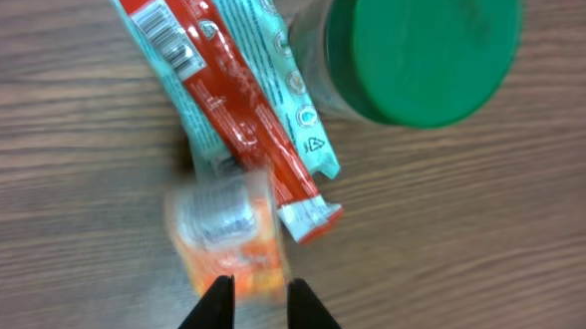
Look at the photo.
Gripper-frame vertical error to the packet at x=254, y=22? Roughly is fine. 0.07 meters up.
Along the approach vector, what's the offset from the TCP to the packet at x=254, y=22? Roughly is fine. 0.09 meters.
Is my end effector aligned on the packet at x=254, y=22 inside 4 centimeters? No.
